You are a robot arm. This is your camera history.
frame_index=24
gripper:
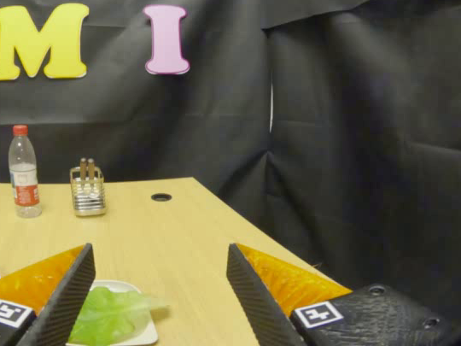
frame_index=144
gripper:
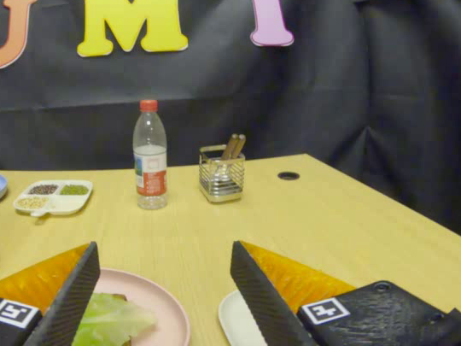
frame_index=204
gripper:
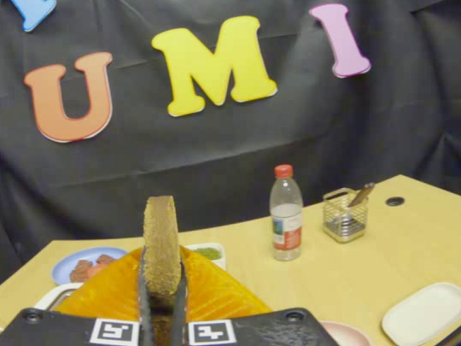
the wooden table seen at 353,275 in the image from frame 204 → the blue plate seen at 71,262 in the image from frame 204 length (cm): 66.1
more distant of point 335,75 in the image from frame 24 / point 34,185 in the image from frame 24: point 335,75 in the image from frame 24
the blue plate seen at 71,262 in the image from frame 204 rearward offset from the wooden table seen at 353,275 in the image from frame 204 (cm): 14.0
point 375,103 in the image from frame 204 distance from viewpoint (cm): 92.0
